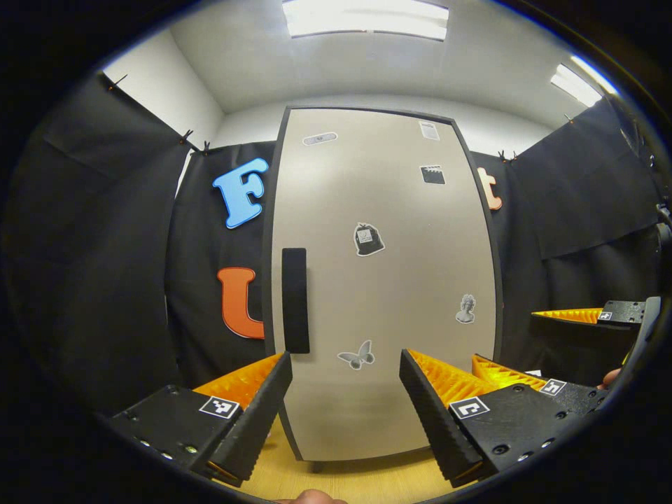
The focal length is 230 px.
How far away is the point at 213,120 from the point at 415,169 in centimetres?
200.5

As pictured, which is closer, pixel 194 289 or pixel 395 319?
pixel 395 319

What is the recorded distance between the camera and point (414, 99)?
1269 millimetres

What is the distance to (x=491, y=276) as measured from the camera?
0.30m

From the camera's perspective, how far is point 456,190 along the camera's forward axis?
13.41 inches

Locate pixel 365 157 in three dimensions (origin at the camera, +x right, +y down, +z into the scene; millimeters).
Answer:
(48, -182, 347)

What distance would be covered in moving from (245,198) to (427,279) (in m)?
0.86

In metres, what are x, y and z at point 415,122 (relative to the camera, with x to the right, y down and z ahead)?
(0.163, -0.317, 0.380)

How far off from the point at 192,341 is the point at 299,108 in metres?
0.98

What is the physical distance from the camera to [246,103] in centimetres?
150.4

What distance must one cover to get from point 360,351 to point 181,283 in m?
0.86

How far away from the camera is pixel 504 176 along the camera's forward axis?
0.96 meters

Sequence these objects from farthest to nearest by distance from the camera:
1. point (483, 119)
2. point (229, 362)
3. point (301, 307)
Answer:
point (483, 119) > point (229, 362) > point (301, 307)

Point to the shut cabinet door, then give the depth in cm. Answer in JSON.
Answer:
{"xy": [383, 280], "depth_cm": 30.1}

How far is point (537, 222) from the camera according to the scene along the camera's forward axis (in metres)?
0.80

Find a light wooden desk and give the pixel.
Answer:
(355, 483)

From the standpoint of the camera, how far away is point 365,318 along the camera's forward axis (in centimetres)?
28.7

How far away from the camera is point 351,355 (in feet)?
0.90

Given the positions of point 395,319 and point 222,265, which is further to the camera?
point 222,265
